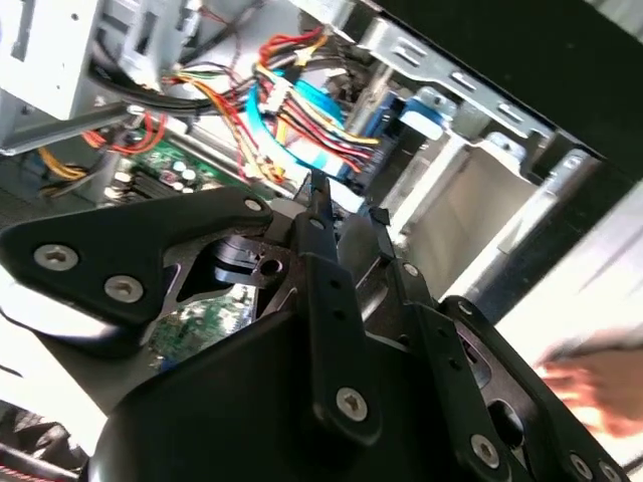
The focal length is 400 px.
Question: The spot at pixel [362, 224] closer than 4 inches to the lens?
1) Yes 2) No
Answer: 2

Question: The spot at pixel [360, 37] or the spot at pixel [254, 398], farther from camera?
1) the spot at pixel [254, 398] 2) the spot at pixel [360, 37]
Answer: 2

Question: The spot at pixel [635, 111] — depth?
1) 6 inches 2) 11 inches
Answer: 1

